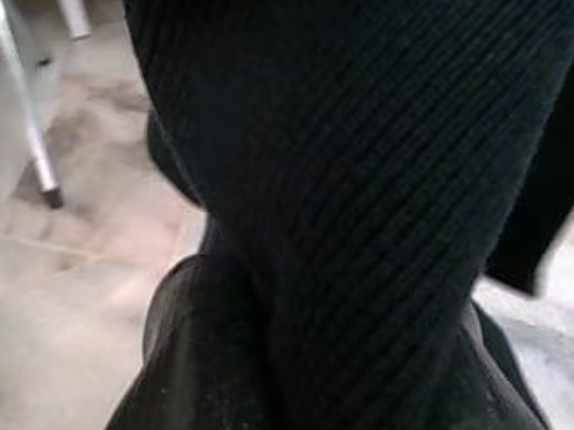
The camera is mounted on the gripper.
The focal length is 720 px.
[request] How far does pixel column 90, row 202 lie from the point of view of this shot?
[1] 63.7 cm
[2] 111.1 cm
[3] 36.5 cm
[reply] 2
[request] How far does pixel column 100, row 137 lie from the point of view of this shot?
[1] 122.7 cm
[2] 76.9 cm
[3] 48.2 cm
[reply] 1
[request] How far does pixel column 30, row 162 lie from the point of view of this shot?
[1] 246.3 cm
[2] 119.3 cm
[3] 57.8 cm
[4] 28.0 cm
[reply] 2
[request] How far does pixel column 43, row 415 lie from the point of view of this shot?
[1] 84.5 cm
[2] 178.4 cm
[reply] 1
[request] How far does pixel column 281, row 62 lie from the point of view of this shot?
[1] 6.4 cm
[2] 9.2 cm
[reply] 1
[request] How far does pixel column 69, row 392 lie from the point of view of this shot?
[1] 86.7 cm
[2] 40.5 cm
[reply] 1
